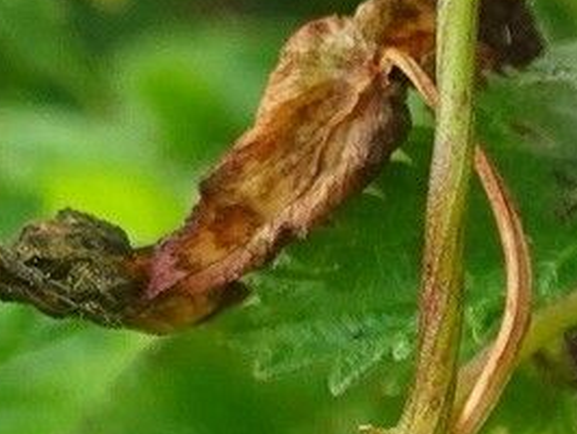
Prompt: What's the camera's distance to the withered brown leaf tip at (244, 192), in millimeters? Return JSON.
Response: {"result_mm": 243}

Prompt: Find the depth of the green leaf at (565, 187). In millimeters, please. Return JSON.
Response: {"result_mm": 258}

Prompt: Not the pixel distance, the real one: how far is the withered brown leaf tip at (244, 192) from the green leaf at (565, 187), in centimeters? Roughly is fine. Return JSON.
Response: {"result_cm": 3}

